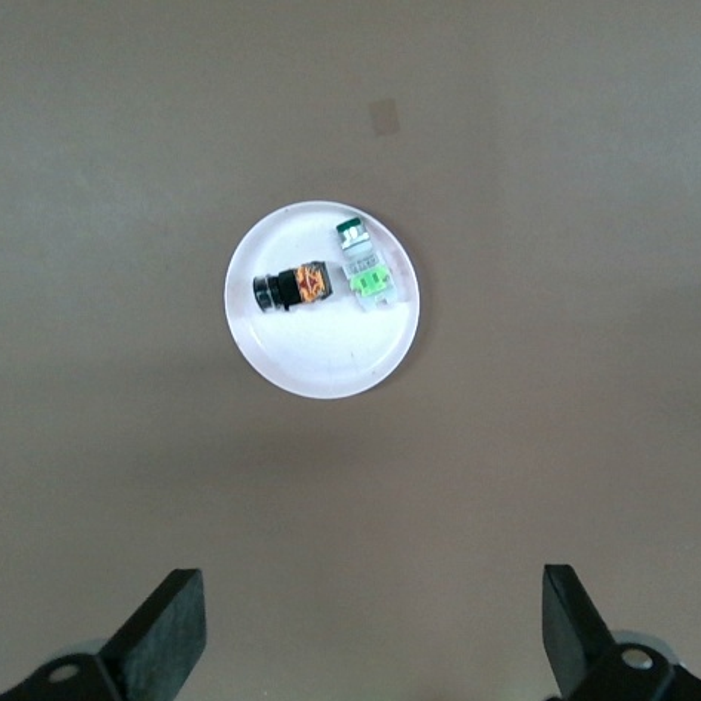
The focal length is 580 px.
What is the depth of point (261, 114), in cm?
52.2
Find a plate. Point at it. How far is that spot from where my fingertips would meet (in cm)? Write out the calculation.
Where the fingertips would meet: pixel (377, 579), depth ≈ 16.4 cm
Plate: pixel (322, 349), depth ≈ 56.3 cm
Ahead = object depth − fingertip depth = 56.3 − 16.4 = 39.9 cm
Right of the fingertips ≈ -7.9 cm
Down from the fingertips ≈ -7.5 cm
Total distance = √(ahead² + right² + down²) = √(39.9² + (-7.9)² + (-7.5)²) = 41.4 cm
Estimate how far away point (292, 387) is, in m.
0.56
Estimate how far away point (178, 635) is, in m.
0.13
